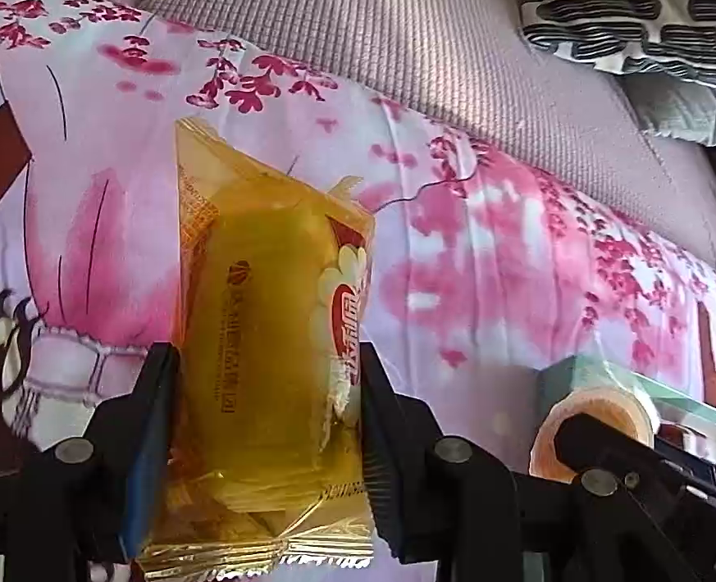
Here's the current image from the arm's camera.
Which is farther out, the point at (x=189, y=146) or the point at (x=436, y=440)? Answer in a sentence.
The point at (x=189, y=146) is the more distant one.
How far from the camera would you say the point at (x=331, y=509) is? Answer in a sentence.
The depth is 10.3cm.
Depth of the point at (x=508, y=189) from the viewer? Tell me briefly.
Depth: 33.7cm.
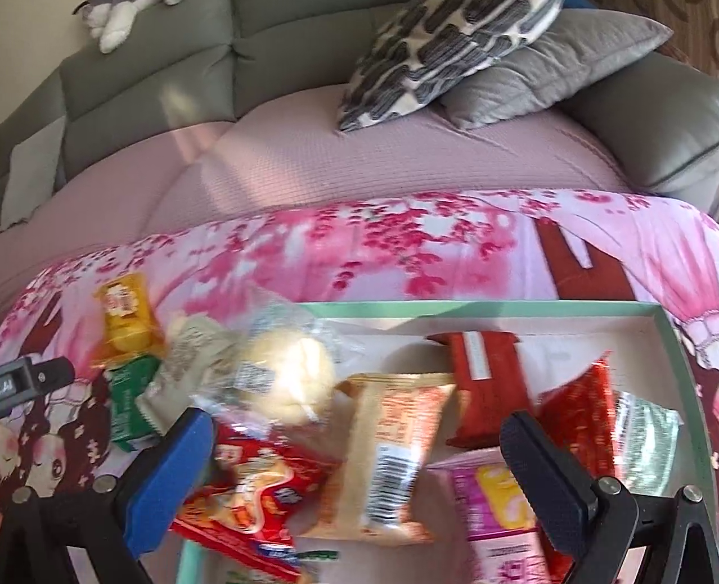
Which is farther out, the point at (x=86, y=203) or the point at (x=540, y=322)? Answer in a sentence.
The point at (x=86, y=203) is the more distant one.
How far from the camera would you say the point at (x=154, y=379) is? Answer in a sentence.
The depth is 20.3cm.
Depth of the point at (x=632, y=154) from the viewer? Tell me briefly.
Depth: 33.2cm.
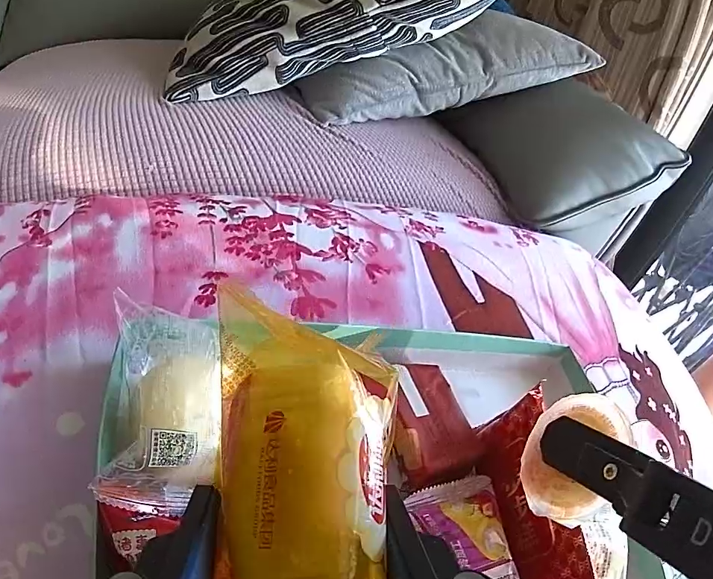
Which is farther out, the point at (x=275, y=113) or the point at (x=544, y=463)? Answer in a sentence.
The point at (x=275, y=113) is the more distant one.
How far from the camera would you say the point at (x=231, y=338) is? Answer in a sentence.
The depth is 11.6cm.
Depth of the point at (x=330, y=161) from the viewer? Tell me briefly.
Depth: 43.8cm.
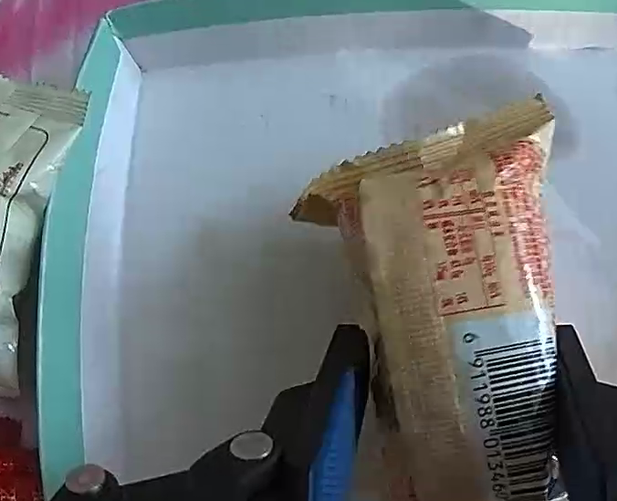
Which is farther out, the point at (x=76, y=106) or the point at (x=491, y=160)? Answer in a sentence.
The point at (x=76, y=106) is the more distant one.
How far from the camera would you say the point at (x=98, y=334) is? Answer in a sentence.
The depth is 15.0cm.
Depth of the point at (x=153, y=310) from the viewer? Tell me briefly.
Depth: 15.6cm.
